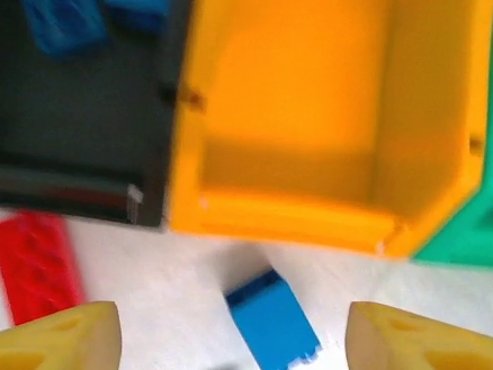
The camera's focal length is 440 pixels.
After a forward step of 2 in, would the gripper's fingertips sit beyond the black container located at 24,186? Nope.
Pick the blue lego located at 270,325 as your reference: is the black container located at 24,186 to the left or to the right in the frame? Left.
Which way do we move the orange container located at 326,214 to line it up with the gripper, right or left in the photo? Left.
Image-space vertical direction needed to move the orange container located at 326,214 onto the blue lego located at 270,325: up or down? Down.
